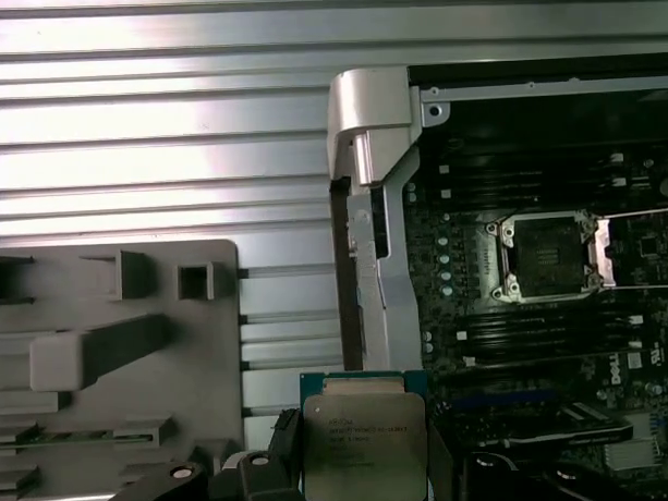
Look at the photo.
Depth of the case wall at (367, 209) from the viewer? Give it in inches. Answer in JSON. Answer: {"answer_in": 8.9}
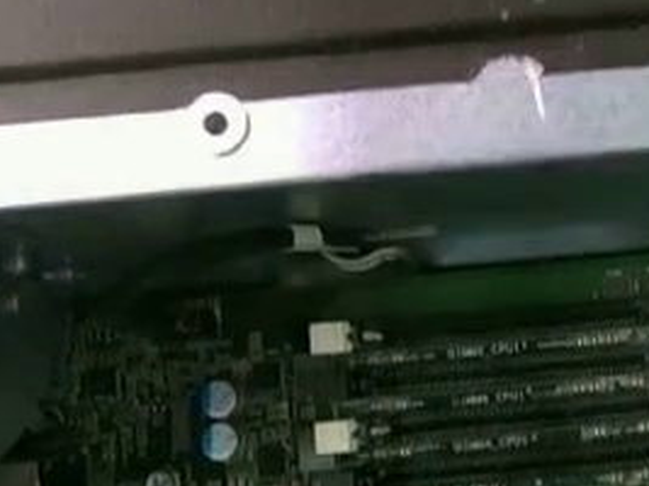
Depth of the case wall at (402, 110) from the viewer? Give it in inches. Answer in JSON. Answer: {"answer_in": 2.9}
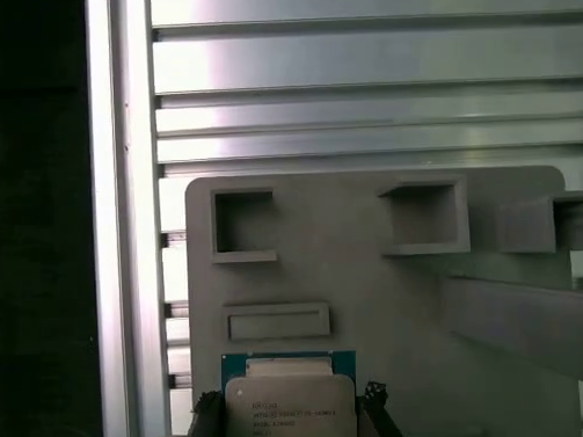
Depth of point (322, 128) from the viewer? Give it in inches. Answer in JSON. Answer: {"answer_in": 10.7}
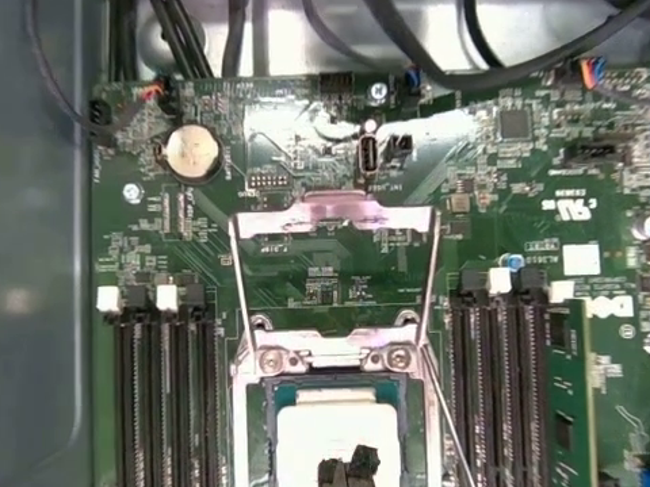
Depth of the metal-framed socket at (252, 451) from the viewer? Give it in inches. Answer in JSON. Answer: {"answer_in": 7.7}
